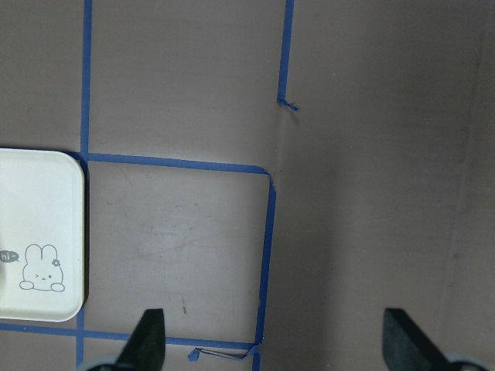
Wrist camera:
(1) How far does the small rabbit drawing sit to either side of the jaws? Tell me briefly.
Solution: For the small rabbit drawing: 11.3 inches to the left.
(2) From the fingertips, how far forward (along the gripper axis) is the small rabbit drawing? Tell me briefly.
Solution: 11.8 inches more.
